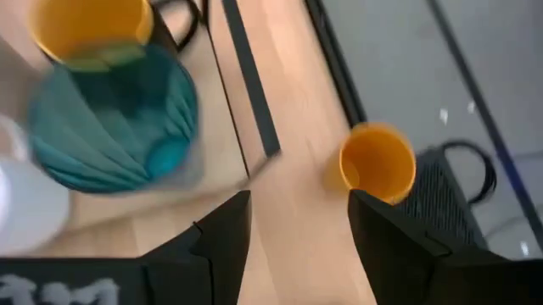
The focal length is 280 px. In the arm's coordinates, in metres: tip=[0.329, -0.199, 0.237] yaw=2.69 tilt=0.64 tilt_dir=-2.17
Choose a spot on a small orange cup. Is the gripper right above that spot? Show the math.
Small orange cup: at (377, 163)
Spot straight below the gripper: (258, 221)
Error right in the picture ≈ 0.135 m
Error up in the picture ≈ 0.065 m
Picture right, in the arm's axes = (cos(yaw), sin(yaw)) = (cos(2.69), sin(2.69)) = (-0.900, 0.436)
Picture up, in the arm's axes = (-sin(yaw), cos(yaw)) = (-0.436, -0.900)
Move = error right · picture right + error up · picture up = 0.135 · (-0.900, 0.436) + 0.065 · (-0.436, -0.900) = (-0.150, 0.000) m
Goal = tip + move = (0.329, -0.199) + (-0.150, 0.000) = (0.179, -0.199) m
Length of the move = √((-0.150)² + 0.000²) = 0.150 m
Lined up (within 0.02 m)? 0.150 ≥ 0.02, so no
